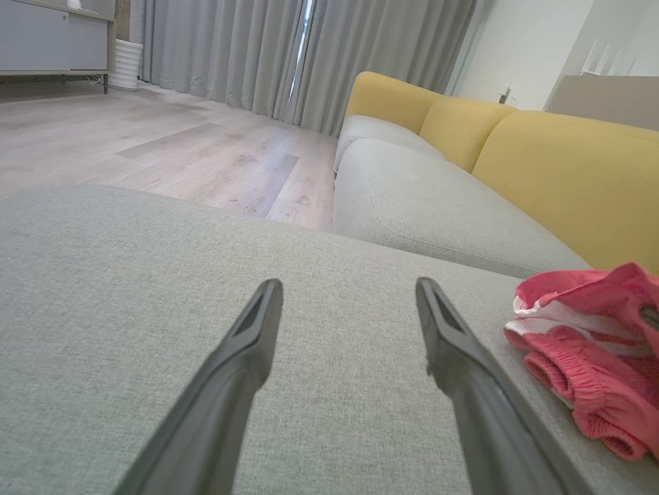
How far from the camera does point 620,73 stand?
151.2cm

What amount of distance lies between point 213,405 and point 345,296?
231mm

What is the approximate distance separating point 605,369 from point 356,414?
7.00 inches

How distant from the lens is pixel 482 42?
2.72 meters

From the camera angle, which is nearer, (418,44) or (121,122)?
(121,122)

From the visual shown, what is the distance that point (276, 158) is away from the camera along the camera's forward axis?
2150 millimetres

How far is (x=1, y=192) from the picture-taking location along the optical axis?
1004 millimetres

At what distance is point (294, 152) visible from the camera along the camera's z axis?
242.4 cm

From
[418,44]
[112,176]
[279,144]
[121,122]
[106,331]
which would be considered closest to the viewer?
[106,331]

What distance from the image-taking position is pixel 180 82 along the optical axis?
3.44 m

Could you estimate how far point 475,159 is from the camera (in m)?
1.66

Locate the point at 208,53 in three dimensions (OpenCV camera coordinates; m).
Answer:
(-1.167, -1.874, 3.335)

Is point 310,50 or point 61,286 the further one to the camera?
point 310,50

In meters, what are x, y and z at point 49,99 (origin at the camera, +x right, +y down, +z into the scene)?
(-1.624, -0.860, 1.993)

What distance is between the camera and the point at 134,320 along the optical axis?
0.22m

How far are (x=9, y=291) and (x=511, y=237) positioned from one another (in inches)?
29.81

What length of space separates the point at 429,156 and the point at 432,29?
8.043ft

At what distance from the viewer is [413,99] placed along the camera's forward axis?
102.79 inches

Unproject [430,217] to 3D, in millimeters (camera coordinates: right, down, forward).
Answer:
(203, -60, 671)

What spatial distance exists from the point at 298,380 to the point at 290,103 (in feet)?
12.02

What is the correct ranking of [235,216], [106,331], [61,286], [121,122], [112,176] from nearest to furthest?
1. [106,331]
2. [61,286]
3. [235,216]
4. [112,176]
5. [121,122]

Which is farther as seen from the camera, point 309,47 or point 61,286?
point 309,47

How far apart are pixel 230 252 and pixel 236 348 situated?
249mm
